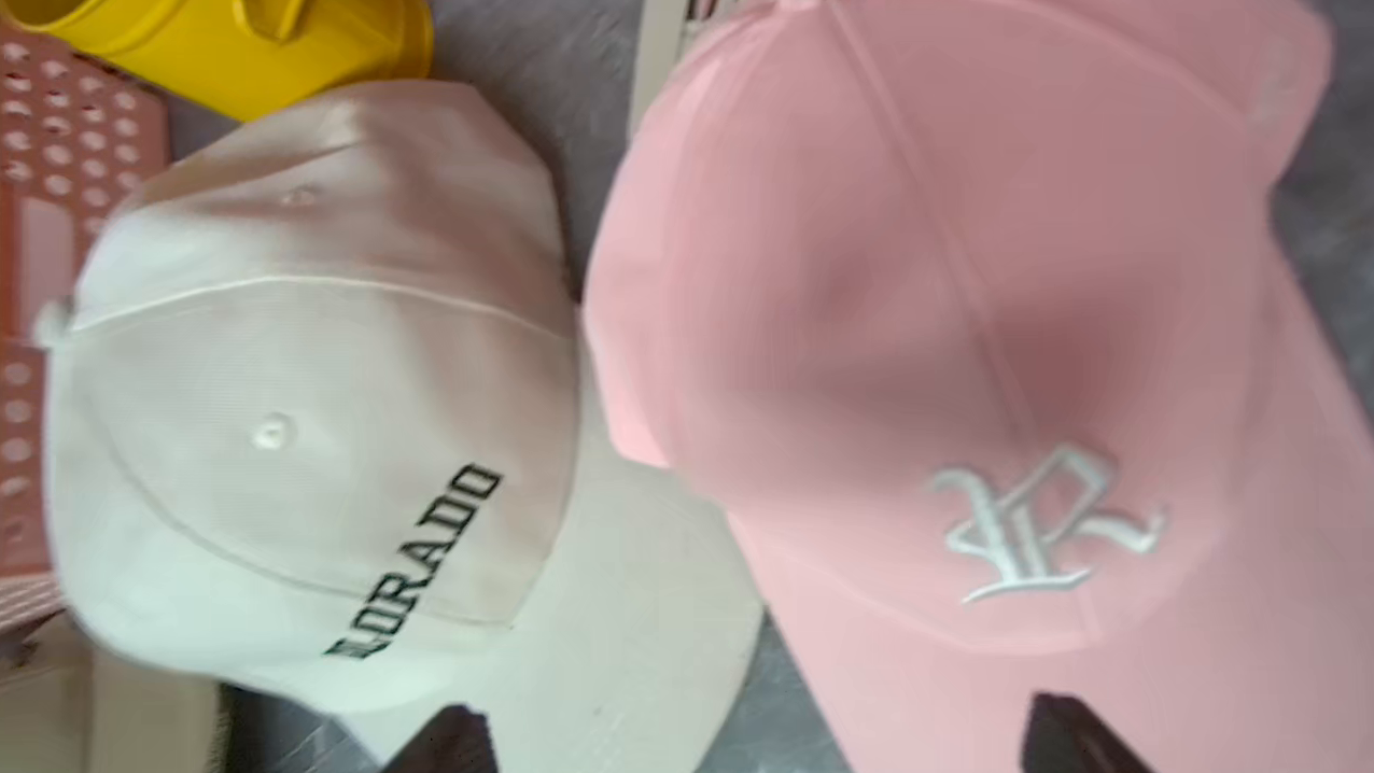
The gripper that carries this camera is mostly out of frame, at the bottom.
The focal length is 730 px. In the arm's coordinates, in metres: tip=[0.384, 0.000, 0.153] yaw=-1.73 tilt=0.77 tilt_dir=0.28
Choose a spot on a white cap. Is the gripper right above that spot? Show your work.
White cap: at (310, 396)
Going straight down, the gripper lands at: (930, 610)
Offset right in the image ≈ -0.141 m
Offset up in the image ≈ 0.053 m
Image right, in the arm's axes = (cos(yaw), sin(yaw)) = (cos(-1.73), sin(-1.73)) = (-0.159, -0.987)
Image up, in the arm's axes = (-sin(yaw), cos(yaw)) = (0.987, -0.159)
Move = offset right * image right + offset up * image up = -0.141 * (-0.159, -0.987) + 0.053 * (0.987, -0.159) = (0.075, 0.131) m
Target = tip + move = (0.384, 0.000) + (0.075, 0.131) = (0.459, 0.131) m
Length of the move = sqrt(0.075^2 + 0.131^2) = 0.151 m
Lined up (within 0.02 m)? 0.151 >= 0.02, so no
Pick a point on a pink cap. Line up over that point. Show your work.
Pink cap: at (1015, 327)
Going straight down, the gripper lands at: (930, 610)
Offset right in the image ≈ 0.034 m
Offset up in the image ≈ 0.059 m
Image right, in the arm's axes = (cos(yaw), sin(yaw)) = (cos(-1.73), sin(-1.73)) = (-0.159, -0.987)
Image up, in the arm's axes = (-sin(yaw), cos(yaw)) = (0.987, -0.159)
Move = offset right * image right + offset up * image up = 0.034 * (-0.159, -0.987) + 0.059 * (0.987, -0.159) = (0.053, -0.043) m
Target = tip + move = (0.384, 0.000) + (0.053, -0.043) = (0.437, -0.043) m
Length of the move = sqrt(0.053^2 + (-0.043)^2) = 0.068 m
Lined up before moving (within 0.02 m)? 0.068 >= 0.02, so no
